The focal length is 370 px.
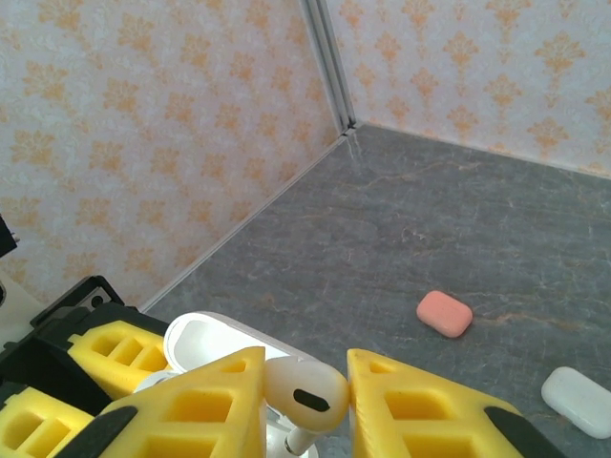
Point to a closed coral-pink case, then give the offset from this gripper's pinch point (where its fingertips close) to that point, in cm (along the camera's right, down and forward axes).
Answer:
[444, 313], offset (15.9, 6.8, 34.5)

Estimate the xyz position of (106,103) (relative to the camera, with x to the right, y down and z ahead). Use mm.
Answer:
(-307, -185, 561)

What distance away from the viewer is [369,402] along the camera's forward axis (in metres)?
0.065

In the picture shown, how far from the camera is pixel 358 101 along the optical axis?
0.837 metres

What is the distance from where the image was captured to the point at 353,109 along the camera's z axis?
865 millimetres

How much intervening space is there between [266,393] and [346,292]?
45.5 centimetres

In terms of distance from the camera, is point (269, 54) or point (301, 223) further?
point (269, 54)

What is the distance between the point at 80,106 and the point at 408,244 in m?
0.521

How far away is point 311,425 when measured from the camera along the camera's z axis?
0.082m

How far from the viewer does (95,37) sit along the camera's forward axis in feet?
1.718

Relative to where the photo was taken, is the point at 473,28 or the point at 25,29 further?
the point at 473,28

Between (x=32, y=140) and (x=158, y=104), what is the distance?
0.185 m

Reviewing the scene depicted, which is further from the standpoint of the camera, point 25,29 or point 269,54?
point 269,54

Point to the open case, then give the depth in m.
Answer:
(205, 339), 0.119 m

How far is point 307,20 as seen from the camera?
2.417 feet

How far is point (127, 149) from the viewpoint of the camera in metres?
0.602

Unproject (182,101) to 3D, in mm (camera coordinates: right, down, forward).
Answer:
(-216, -212, 635)

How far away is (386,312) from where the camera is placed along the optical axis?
0.486 meters

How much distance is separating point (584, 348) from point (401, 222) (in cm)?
28.0
